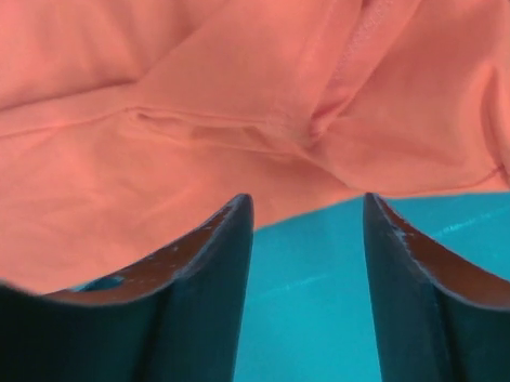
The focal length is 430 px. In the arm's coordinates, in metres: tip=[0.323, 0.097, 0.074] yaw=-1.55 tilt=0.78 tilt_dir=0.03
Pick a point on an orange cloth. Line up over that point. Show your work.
Orange cloth: at (302, 45)
Going straight down, the gripper lands at: (309, 176)
Gap right in the image ≈ -0.004 m
Gap up in the image ≈ 0.061 m
Image right, in the arm's axes = (cos(yaw), sin(yaw)) = (cos(-1.55), sin(-1.55)) = (0.021, -1.000)
Image up, in the arm's axes = (-sin(yaw), cos(yaw)) = (1.000, 0.021)
Move = gap right × image right + gap up × image up = -0.004 × (0.021, -1.000) + 0.061 × (1.000, 0.021) = (0.061, 0.005) m
New position = tip + move = (0.323, 0.097) + (0.061, 0.005) = (0.384, 0.102) m
Distance to move = √(0.061² + 0.005²) = 0.061 m
Lined up already (within 0.02 m)? 0.061 ≥ 0.02, so no
